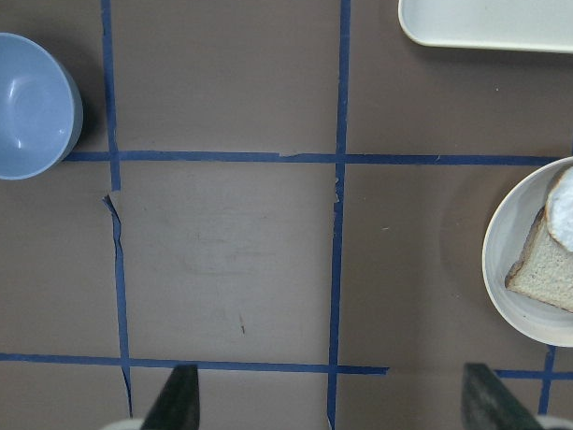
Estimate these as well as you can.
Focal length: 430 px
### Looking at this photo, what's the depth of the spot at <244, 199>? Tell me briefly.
The camera is 465 millimetres from the spot at <244, 199>.

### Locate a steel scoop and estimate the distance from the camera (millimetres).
I can't find the steel scoop in this picture.

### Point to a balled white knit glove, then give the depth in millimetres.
I can't spot any balled white knit glove.

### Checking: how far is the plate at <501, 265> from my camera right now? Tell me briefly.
I'd estimate 454 millimetres.

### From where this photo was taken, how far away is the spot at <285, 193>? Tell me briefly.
Its depth is about 462 millimetres.

